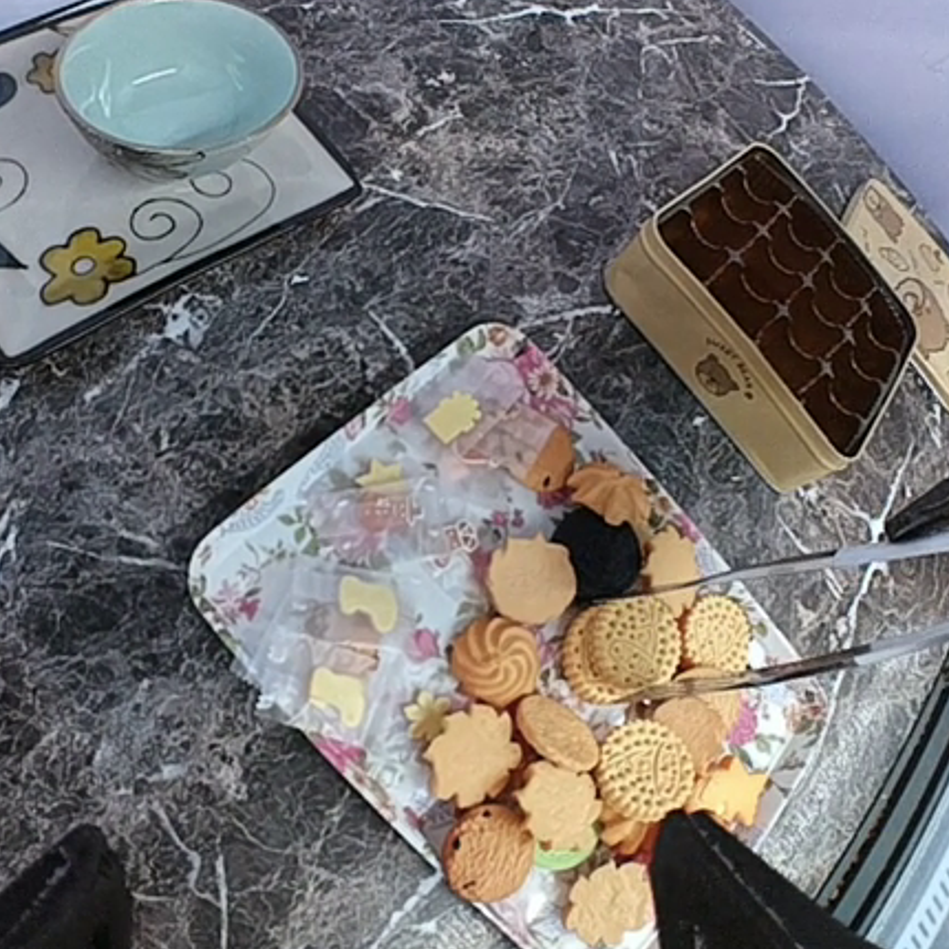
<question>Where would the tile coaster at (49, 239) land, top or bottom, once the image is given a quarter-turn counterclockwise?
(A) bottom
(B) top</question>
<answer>A</answer>
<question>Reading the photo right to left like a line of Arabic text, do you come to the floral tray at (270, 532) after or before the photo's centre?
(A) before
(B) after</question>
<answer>B</answer>
